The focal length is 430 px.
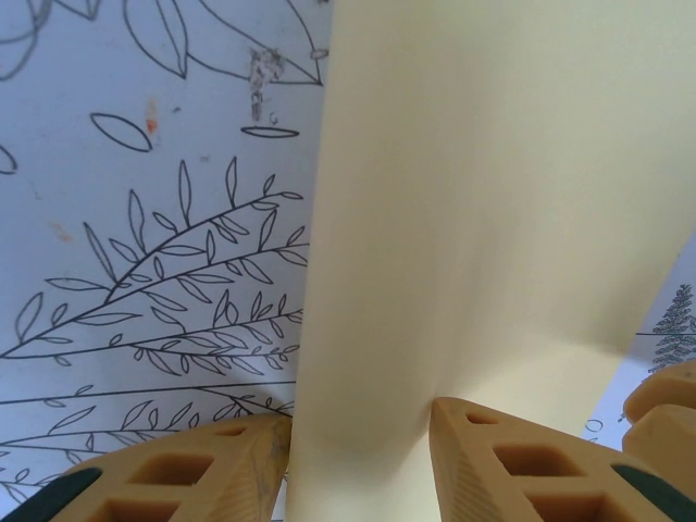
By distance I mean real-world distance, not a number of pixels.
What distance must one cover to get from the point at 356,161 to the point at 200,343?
4.1 centimetres

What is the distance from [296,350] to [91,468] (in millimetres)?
37

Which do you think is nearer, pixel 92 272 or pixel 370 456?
pixel 92 272

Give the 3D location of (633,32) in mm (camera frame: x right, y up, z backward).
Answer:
(46, 37, -68)

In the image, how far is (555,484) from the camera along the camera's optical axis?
2.30 inches

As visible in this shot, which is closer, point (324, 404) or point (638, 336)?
point (324, 404)

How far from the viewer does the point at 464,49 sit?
6.1cm

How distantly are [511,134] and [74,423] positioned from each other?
9.0 centimetres

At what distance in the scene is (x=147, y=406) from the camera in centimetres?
7.7

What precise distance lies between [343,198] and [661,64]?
5.9 centimetres

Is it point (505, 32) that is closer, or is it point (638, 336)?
point (505, 32)

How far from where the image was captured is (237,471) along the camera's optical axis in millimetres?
66

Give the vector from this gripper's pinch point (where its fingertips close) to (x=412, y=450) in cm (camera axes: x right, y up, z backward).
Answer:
(1.4, -0.9, -0.5)

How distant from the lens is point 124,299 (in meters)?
0.066

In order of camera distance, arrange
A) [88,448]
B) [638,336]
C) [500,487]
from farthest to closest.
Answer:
[638,336] → [88,448] → [500,487]

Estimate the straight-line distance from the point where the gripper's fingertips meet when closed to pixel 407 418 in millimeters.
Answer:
12

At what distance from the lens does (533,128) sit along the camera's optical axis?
0.071m

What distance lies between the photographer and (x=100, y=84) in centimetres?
5.2

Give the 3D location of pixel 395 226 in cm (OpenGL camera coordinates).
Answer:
(0.8, 0.6, -6.9)

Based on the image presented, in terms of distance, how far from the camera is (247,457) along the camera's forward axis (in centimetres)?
7.1

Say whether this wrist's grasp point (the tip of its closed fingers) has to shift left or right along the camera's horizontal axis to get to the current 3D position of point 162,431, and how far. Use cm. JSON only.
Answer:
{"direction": "left", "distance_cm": 3.7}

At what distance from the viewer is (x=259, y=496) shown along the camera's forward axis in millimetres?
79

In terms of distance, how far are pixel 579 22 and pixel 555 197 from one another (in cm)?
2.9

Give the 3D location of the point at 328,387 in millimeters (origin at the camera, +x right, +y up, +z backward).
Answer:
(-3, -24, -82)

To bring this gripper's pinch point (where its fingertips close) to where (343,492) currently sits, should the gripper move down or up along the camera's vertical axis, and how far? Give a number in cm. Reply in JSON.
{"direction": "down", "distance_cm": 1.8}

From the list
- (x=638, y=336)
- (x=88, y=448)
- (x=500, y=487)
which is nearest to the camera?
(x=500, y=487)

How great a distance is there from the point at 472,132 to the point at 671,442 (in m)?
0.072
